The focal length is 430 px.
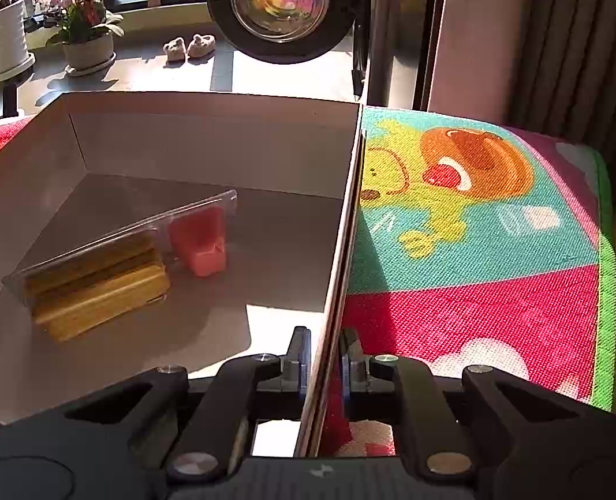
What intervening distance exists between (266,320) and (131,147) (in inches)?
5.79

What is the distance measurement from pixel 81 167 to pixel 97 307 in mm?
133

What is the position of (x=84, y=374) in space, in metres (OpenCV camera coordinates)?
(-0.098, 0.055, 0.165)

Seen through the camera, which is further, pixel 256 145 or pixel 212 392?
pixel 256 145

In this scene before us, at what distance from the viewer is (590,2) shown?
0.32 meters

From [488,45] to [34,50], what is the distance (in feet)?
8.48

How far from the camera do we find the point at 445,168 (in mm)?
279

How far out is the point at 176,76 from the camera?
167.5 centimetres

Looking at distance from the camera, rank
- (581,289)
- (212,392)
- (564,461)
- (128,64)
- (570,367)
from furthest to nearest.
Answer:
1. (128,64)
2. (581,289)
3. (570,367)
4. (212,392)
5. (564,461)

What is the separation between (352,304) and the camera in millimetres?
207

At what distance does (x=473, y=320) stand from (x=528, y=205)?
106 mm

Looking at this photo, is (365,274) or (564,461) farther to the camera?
(365,274)

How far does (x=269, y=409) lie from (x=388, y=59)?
2.802ft

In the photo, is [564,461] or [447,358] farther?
[447,358]

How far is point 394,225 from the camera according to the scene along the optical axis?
0.797ft

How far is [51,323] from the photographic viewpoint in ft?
0.56

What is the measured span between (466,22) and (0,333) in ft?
1.55

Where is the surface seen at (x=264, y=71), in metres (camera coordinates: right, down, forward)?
(-0.183, -0.735, 1.672)

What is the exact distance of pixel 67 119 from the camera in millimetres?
240

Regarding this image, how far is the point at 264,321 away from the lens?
0.637ft

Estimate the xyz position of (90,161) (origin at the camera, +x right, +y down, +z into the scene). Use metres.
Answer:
(-0.150, -0.060, 0.266)

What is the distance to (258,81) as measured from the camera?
5.306 ft

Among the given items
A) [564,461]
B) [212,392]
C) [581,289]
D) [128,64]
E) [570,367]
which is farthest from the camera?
[128,64]
